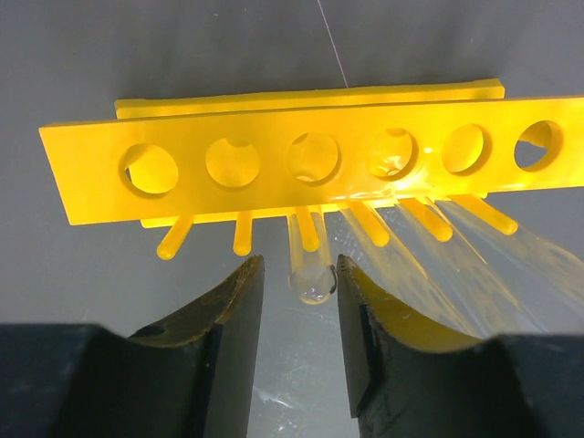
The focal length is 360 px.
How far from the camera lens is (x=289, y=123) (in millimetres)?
134

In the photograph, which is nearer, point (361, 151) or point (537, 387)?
point (537, 387)

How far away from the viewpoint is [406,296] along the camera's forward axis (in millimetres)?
282

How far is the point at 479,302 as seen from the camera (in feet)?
0.96

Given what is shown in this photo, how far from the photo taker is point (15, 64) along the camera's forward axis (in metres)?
0.20

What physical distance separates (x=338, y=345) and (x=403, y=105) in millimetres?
217

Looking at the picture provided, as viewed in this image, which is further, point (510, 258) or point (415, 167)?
point (510, 258)

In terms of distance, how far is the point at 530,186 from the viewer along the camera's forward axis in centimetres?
15.5

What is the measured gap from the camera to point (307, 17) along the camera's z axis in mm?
201

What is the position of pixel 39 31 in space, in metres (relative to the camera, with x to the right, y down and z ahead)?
(-0.139, -0.101, 0.190)

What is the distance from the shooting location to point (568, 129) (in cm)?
14.6

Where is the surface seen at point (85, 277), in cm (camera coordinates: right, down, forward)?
(-14.8, 4.1, 24.8)

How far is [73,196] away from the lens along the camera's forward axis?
5.31 inches

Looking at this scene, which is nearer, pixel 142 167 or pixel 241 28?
pixel 142 167

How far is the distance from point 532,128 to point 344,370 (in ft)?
0.77

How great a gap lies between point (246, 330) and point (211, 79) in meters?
0.16

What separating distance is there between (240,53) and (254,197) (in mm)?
107
